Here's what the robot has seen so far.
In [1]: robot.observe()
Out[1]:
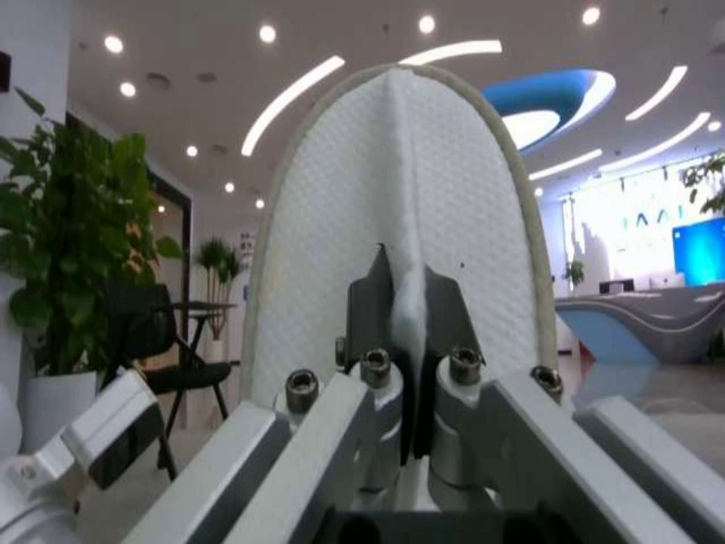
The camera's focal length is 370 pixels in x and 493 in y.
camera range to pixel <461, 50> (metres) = 3.7
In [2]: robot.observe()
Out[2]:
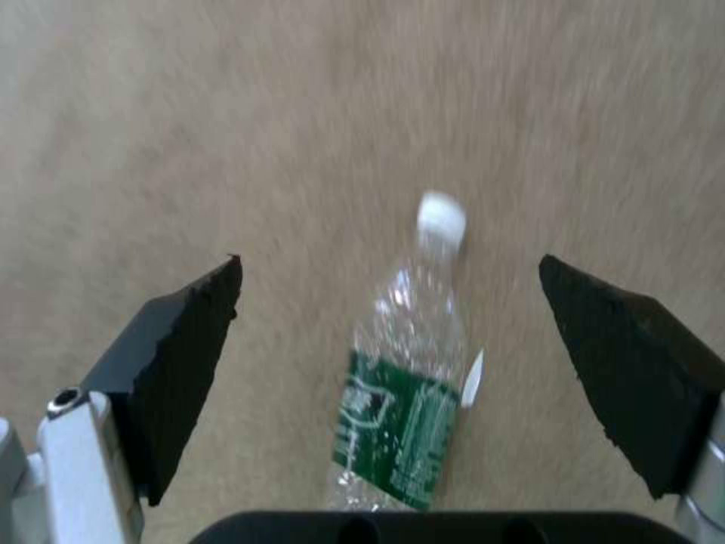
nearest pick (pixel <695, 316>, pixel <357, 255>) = pixel <695, 316>
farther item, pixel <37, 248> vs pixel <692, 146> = pixel <37, 248>
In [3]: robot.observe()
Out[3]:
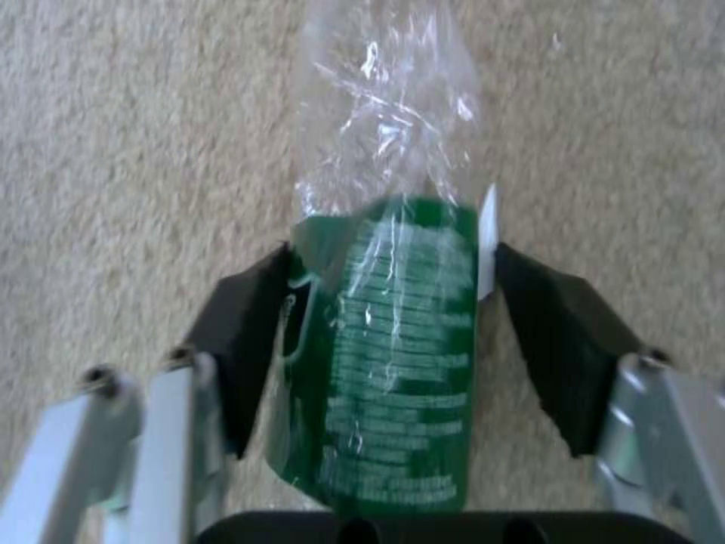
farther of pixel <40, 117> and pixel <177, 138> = pixel <40, 117>
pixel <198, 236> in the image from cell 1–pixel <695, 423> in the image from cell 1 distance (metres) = 6.4
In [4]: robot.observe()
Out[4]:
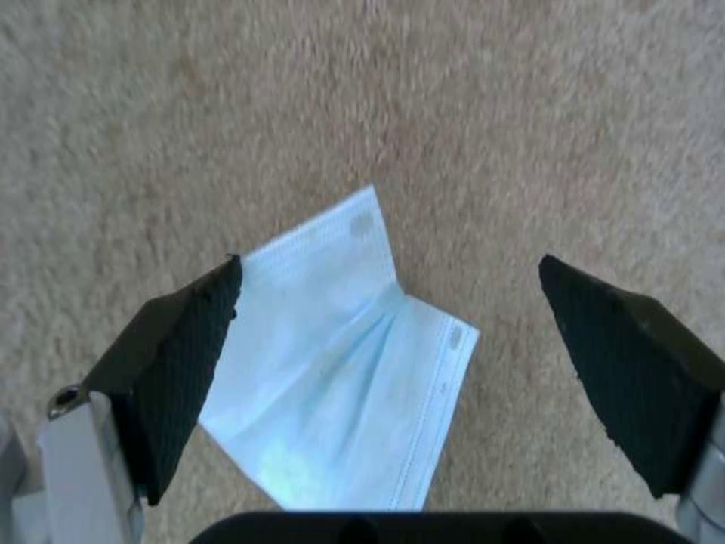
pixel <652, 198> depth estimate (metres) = 0.2
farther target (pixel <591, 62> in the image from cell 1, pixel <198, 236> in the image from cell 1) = pixel <198, 236> in the image from cell 1
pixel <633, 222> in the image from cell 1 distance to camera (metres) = 6.0
